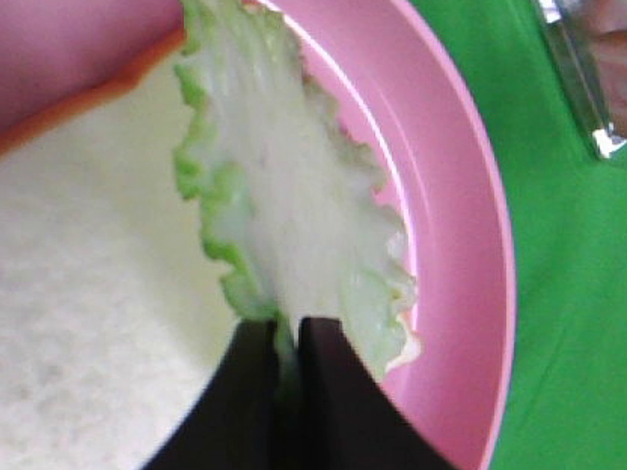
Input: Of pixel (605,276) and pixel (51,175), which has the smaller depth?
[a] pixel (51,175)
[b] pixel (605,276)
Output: a
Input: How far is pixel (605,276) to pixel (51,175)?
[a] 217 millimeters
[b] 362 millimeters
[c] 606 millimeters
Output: a
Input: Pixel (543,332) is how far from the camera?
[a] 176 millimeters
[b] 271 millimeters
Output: b
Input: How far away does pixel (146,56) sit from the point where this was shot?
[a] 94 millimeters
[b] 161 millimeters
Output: b
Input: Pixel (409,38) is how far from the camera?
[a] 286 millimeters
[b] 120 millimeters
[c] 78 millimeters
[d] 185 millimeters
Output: d
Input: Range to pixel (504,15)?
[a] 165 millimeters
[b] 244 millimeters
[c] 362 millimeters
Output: b
